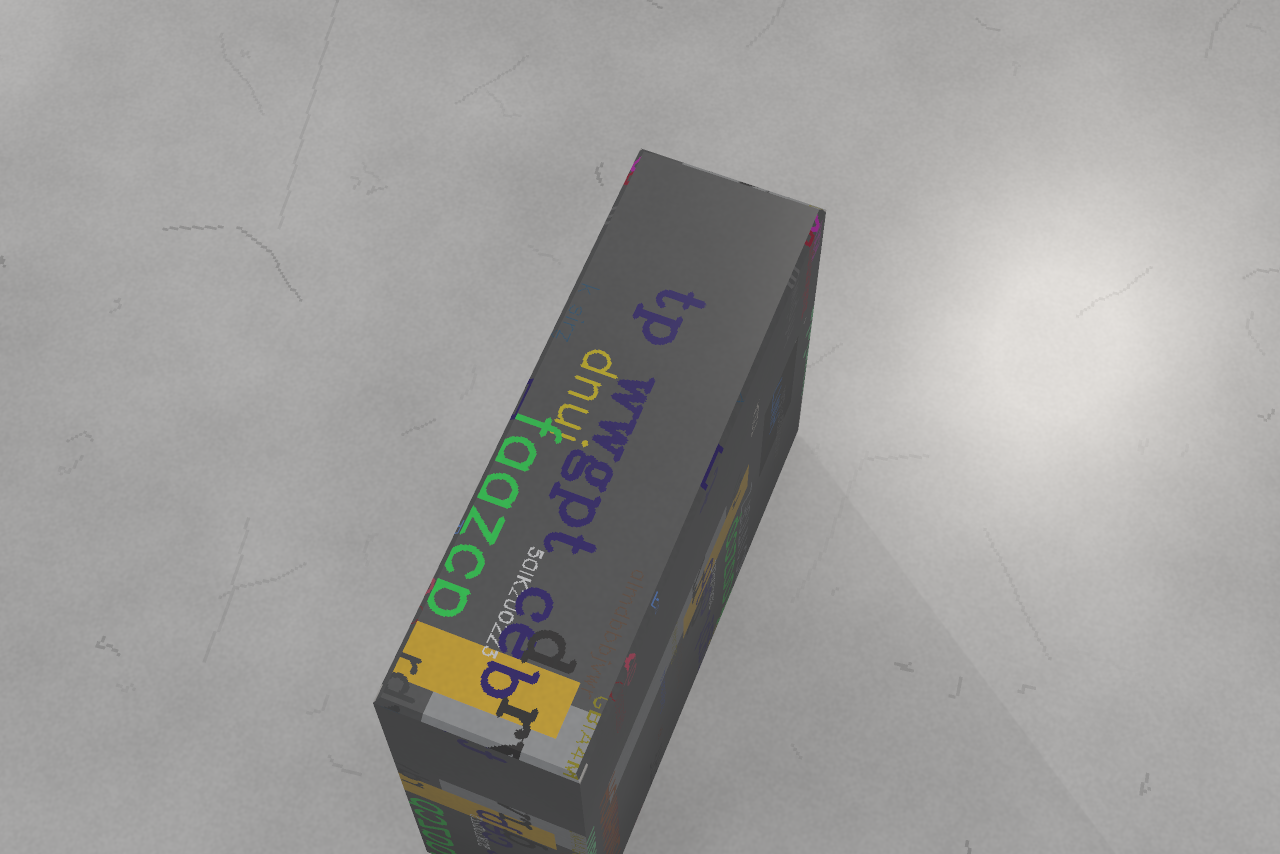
**How far away from the viewer does the box @ 608,523 sit, in metres?**
roughly 0.272 m

**distance camera the point at 633,184
Give it in metres.**
roughly 0.295 m

**Depth of the point at 153,711 from the viewer, in metres?**
roughly 0.334 m

**Which has the larger depth value, the point at 1119,426 or the point at 759,294?**
the point at 1119,426

**Distance of the point at 1002,452 from the lens, in metres?**
roughly 0.353 m

**Please tell me the depth of the point at 136,481 as seen from the camera. Give it in metres.**
roughly 0.352 m

**depth of the point at 520,498
Give it in metres.**
roughly 0.273 m

**How far is the box @ 608,523 from the point at 759,294, in metres?**
roughly 0.039 m

